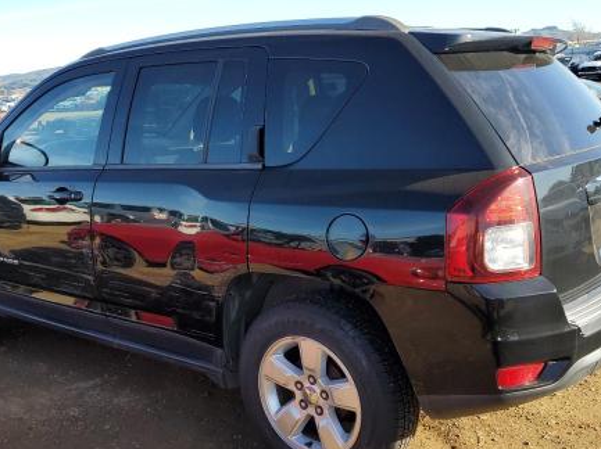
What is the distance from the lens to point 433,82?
2724mm

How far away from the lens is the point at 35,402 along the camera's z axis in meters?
3.93

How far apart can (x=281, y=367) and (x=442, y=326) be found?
0.78 metres

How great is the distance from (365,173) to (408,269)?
1.37 ft

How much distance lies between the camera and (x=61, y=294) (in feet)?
13.0

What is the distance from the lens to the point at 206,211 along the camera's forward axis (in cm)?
317

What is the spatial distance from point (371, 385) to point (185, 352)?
1.08m

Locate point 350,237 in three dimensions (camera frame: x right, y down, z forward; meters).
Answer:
(0.19, 0.05, 2.71)

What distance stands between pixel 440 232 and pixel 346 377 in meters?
0.74

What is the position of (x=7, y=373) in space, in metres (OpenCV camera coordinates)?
(-1.82, 0.93, 4.36)

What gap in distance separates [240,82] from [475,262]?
4.59 ft

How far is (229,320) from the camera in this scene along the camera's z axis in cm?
320

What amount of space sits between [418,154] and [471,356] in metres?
0.76

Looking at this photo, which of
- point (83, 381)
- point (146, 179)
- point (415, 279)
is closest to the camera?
point (415, 279)

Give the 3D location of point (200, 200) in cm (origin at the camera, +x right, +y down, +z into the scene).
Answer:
(-45, -11, 320)

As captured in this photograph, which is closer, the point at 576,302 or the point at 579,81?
the point at 576,302

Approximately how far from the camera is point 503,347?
252cm

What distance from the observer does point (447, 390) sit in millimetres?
2641

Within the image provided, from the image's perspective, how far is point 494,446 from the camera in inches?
131

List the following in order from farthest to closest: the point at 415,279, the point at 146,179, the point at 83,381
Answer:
the point at 83,381, the point at 146,179, the point at 415,279

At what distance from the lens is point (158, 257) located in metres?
3.37

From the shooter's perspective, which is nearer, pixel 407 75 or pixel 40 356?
pixel 407 75
